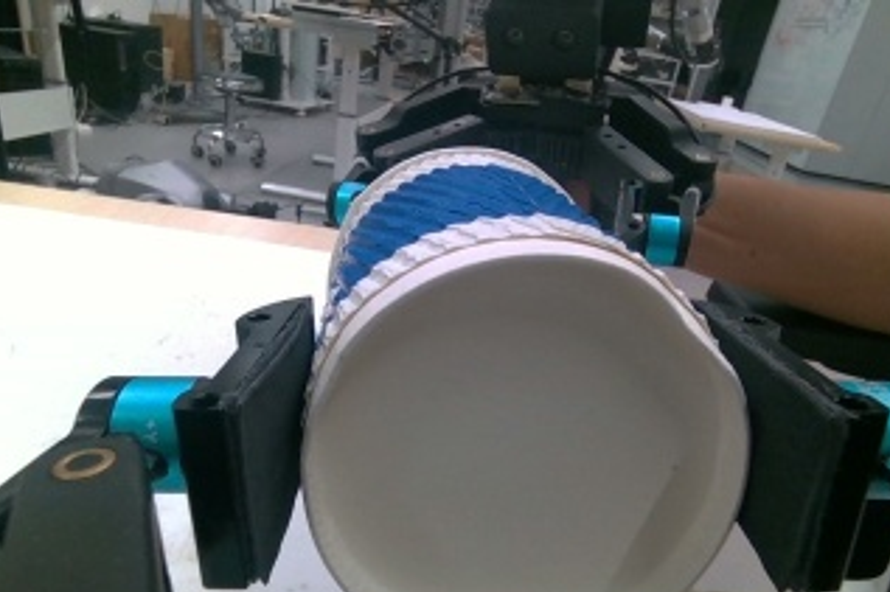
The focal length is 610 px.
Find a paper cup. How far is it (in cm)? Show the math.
Pixel: (529, 439)
Edge pixels: (312, 373), (745, 453)
Apparent span = √((745 - 312)² + (453 - 373)²) = 440 px
Real span ≈ 5.7 cm
Depth = focal length × real span / apparent span = 610 × 5.7 / 440 = 7.9 cm
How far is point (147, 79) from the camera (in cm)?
347.6
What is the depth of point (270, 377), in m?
0.079
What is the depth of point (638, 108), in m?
0.223
